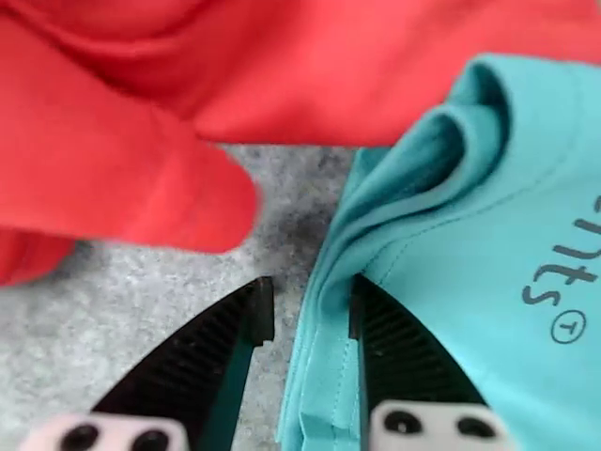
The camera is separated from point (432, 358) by 9.4 cm.
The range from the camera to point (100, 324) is 13.0 cm.
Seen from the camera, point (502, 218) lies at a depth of 11.8 cm.
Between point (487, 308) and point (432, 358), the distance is 4.7 cm.
